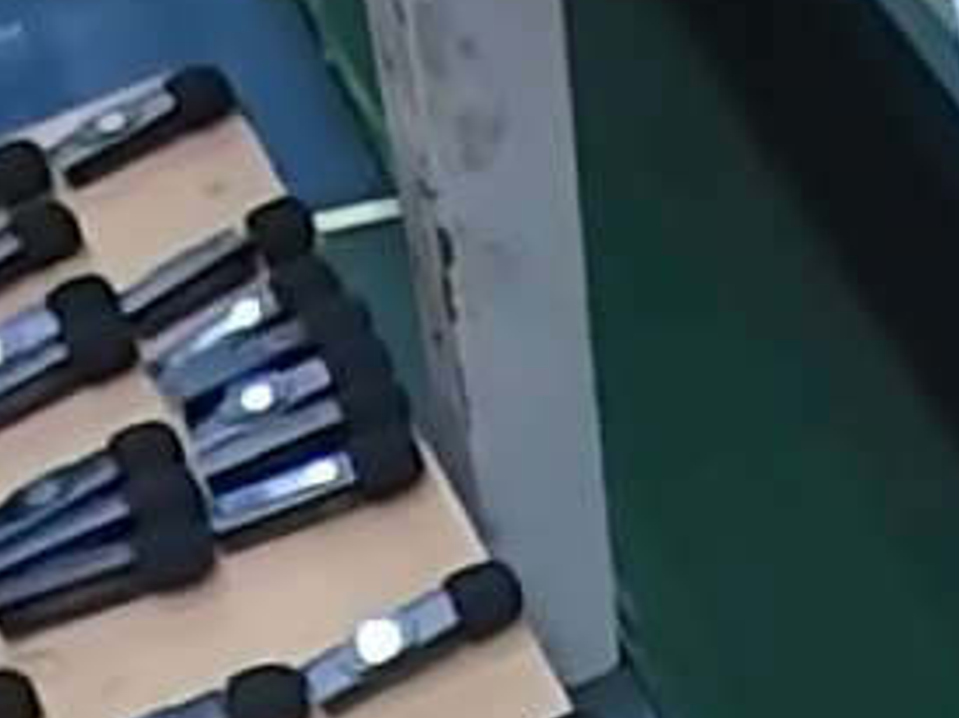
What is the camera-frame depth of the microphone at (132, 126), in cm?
70.5
